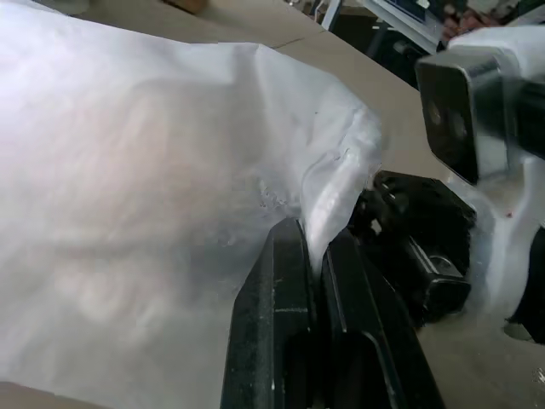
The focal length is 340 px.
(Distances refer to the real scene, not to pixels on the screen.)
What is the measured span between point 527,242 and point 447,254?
0.077 ft

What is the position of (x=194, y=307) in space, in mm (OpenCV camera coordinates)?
(-20, 26, 88)

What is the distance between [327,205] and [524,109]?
56 millimetres

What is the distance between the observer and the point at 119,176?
8.2 centimetres

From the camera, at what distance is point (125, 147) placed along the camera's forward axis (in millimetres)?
84

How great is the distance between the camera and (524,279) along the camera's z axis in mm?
105

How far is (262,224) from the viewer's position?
0.320 feet

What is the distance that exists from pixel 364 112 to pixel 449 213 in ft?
0.138

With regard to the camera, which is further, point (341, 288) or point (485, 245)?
point (485, 245)

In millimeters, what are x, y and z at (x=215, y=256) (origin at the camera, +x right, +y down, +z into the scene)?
(-16, 13, 91)

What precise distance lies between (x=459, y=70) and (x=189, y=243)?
0.087 m

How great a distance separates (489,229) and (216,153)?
0.087 metres

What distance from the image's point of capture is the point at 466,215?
0.107m

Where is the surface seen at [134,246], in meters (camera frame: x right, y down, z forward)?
(-0.034, 0.010, 0.083)

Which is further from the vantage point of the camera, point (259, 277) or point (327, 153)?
point (327, 153)

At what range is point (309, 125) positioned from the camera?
0.105m

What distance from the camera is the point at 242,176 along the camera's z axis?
3.80 inches

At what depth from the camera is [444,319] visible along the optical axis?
4.10 inches

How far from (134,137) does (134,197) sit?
1.6cm

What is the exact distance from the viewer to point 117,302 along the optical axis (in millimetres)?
82

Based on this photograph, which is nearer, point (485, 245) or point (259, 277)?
point (259, 277)
